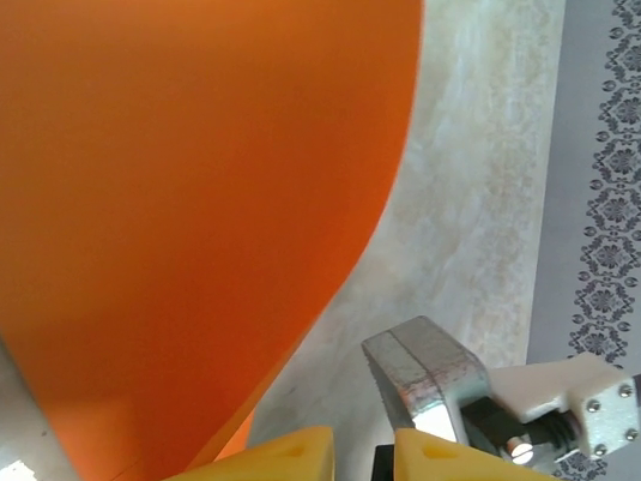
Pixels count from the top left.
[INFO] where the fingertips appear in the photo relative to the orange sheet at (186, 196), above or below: Below
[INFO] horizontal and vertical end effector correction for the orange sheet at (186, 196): Left: 4.4 centimetres; up: 3.9 centimetres
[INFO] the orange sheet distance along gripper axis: 4.4 centimetres
